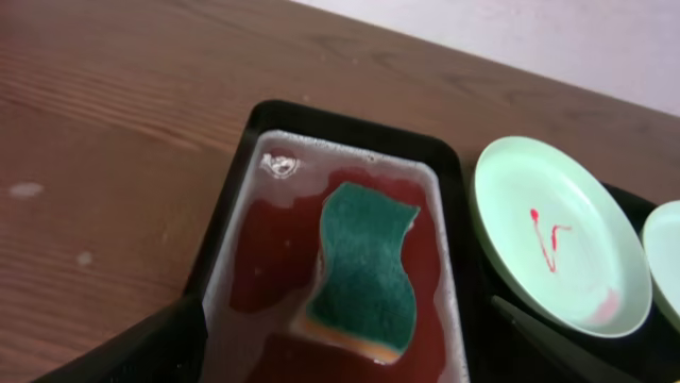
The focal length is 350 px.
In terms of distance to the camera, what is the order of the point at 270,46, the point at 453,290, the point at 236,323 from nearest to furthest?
the point at 236,323, the point at 453,290, the point at 270,46

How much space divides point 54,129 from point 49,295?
14.6 centimetres

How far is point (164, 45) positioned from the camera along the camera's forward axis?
383 mm

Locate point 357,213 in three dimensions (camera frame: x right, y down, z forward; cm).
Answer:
(1.1, 1.6, 25.9)

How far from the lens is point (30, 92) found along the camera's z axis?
0.961ft

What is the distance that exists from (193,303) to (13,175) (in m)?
0.249

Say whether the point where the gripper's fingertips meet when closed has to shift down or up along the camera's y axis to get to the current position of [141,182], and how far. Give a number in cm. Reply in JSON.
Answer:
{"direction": "up", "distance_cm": 4.1}

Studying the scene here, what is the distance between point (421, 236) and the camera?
0.289 m

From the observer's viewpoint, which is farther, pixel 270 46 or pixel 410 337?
pixel 270 46

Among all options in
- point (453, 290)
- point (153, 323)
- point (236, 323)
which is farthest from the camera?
point (453, 290)

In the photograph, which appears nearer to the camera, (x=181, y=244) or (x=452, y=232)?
(x=181, y=244)

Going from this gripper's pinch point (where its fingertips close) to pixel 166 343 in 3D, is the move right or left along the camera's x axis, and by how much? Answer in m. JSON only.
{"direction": "left", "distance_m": 0.038}

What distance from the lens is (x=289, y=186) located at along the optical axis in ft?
0.942

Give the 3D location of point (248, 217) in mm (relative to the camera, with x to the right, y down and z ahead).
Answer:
(-71, 19, 259)

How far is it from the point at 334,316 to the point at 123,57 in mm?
337

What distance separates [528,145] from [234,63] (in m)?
0.332

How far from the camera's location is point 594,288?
0.952ft

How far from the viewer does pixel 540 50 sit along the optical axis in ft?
1.830

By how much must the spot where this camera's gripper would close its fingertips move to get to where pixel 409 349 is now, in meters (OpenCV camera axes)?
(0.044, 0.069, 0.130)

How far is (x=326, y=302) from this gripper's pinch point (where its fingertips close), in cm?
12.8

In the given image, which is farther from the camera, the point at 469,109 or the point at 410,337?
the point at 469,109

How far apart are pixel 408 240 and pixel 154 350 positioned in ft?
0.754

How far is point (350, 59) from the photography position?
18.30 inches

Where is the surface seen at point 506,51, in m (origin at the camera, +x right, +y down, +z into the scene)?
(0.268, -0.232, 0.564)

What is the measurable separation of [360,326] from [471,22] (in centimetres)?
51.1

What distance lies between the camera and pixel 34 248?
0.215m

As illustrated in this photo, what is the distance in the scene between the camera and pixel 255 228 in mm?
255
